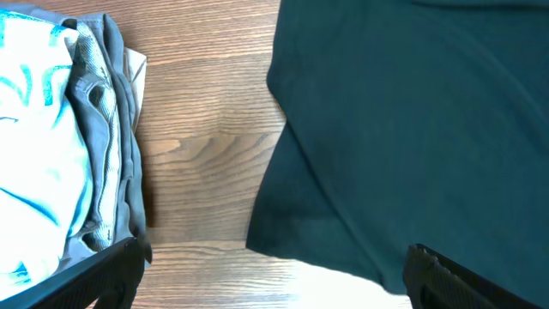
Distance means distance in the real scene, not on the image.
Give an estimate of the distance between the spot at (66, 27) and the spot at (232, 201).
22.3 cm

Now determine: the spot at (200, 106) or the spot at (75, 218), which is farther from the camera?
the spot at (200, 106)

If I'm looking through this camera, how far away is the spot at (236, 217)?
32.7 cm

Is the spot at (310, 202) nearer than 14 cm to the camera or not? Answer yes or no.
no

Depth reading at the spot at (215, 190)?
32.6 cm

